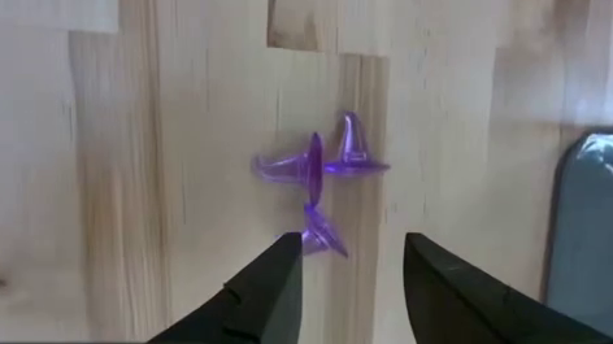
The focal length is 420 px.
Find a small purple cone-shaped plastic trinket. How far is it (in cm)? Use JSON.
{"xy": [355, 164], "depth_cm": 14.8}
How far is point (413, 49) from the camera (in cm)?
15.0
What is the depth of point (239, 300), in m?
0.069
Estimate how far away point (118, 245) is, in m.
0.130
